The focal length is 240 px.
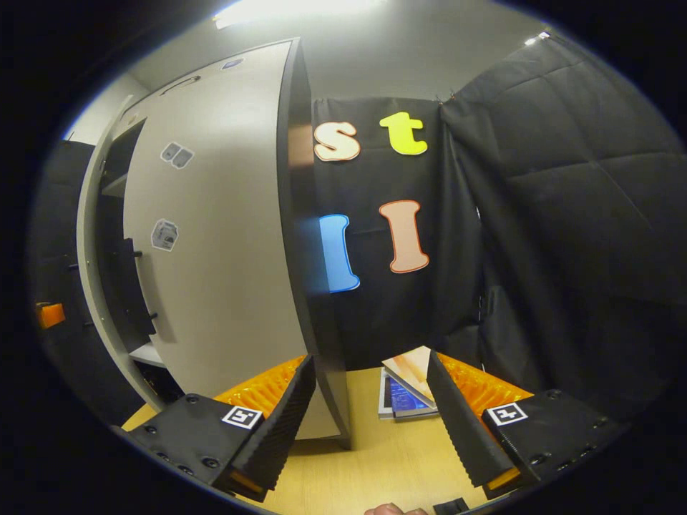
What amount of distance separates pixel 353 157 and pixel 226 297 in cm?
79.4

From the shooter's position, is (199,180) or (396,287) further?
(396,287)

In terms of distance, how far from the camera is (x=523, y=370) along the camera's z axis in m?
0.584

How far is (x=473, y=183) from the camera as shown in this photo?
2.543 feet

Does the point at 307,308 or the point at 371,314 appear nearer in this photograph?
the point at 307,308

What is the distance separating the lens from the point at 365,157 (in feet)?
2.784

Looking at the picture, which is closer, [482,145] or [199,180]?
[199,180]

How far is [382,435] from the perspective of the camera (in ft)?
1.329

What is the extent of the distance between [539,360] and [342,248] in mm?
874

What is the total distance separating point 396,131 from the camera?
0.862 meters

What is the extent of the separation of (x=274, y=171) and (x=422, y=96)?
1.174 meters

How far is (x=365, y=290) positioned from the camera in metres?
0.849

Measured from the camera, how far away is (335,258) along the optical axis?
0.784 meters

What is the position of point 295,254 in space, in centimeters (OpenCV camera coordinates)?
(-5.9, -0.5, 27.6)

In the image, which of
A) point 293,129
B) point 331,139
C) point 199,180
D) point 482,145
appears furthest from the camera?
point 331,139

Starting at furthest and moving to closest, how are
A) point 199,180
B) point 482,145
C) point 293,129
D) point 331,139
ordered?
point 331,139 > point 482,145 > point 293,129 > point 199,180

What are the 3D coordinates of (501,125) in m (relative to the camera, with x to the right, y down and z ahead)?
(0.519, -0.527, 0.517)

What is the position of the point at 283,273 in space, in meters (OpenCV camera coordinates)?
(-0.073, 0.022, 0.271)

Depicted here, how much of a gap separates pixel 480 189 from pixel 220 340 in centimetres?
94.7

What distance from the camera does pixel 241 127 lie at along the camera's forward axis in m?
0.242

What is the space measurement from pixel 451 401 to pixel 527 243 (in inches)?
28.94

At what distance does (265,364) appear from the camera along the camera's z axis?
0.278m

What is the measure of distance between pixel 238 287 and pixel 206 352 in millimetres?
126
